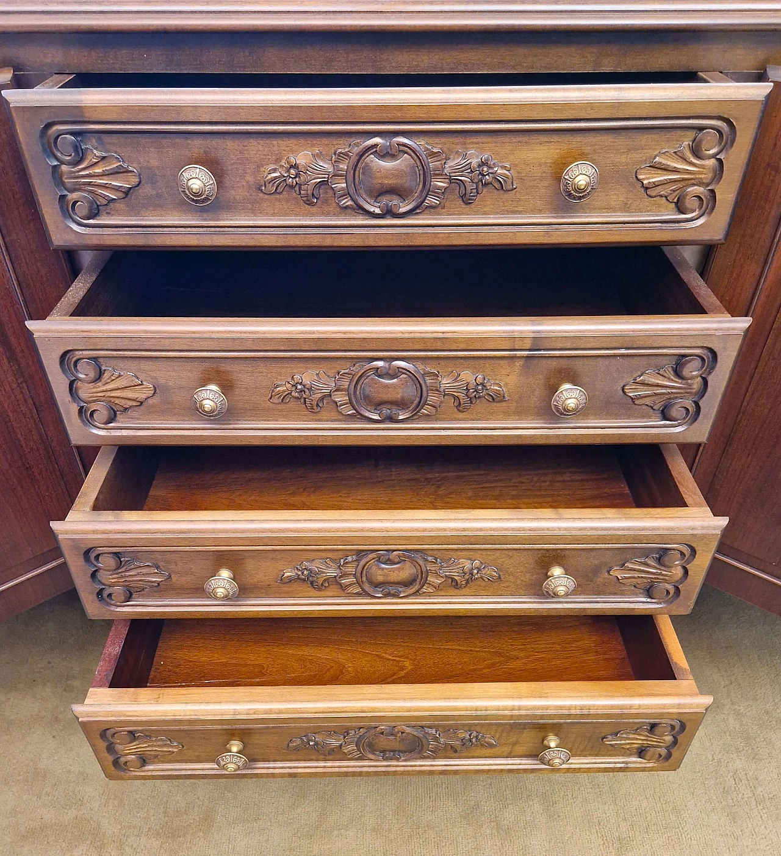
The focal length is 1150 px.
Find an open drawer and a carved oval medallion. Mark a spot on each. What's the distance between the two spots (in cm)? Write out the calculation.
Open drawer: pixel (388, 350), depth: about 92.4 cm
Carved oval medallion: pixel (388, 176), depth: about 88.8 cm
Offset across the image: about 13.2 cm
Depth offset = 92.4 - 88.8 = 3.6 cm
Distance = sqrt(offset across the image^2 + depth offset^2) = sqrt(13.2^2 + 3.6^2) = 13.7 cm
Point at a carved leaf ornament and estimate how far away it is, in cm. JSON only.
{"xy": [388, 176], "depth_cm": 88.7}
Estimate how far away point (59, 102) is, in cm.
85.8
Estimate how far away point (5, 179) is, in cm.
95.9
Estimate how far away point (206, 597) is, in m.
1.01
